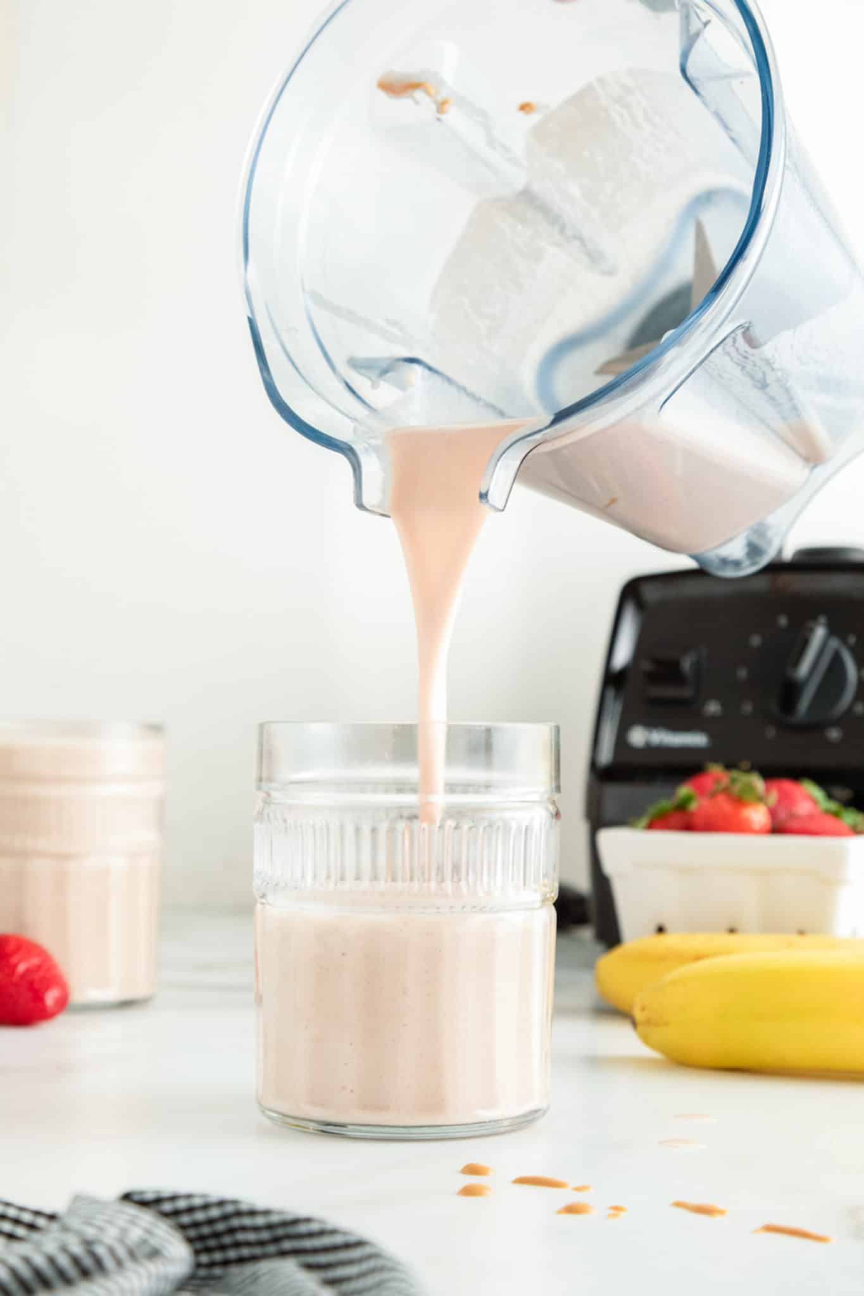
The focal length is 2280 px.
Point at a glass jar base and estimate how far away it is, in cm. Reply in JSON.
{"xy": [406, 1129], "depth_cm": 60.9}
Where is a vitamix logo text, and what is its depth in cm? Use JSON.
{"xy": [664, 738], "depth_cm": 99.7}
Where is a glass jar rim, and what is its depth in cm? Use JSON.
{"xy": [398, 757], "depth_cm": 61.6}
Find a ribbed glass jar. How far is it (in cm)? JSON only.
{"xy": [403, 927], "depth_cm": 61.1}
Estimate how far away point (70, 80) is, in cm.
115.7
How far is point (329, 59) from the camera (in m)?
0.721
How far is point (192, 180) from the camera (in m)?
1.166
